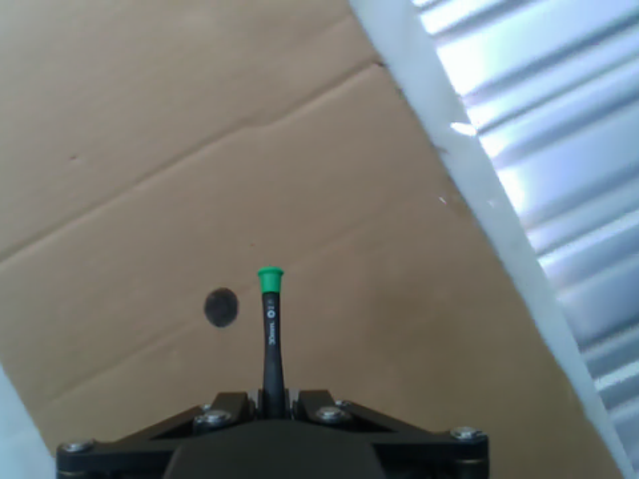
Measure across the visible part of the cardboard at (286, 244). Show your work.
Real span ≈ 28.7 cm
Endpoints: (22, 397), (437, 158)
Span in pixels = sqrt((437 - 22)^2 + (397 - 158)^2) = 479 px
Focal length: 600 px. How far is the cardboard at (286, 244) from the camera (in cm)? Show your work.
Depth = focal length * real span / span in pixels = 600 * 28.7 / 479 = 35.9 cm
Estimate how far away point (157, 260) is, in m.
0.36
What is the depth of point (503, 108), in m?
0.36
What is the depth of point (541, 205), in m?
0.36
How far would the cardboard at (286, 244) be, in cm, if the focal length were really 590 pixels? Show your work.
Depth = focal length * real span / span in pixels = 590 * 28.7 / 479 = 35.4 cm
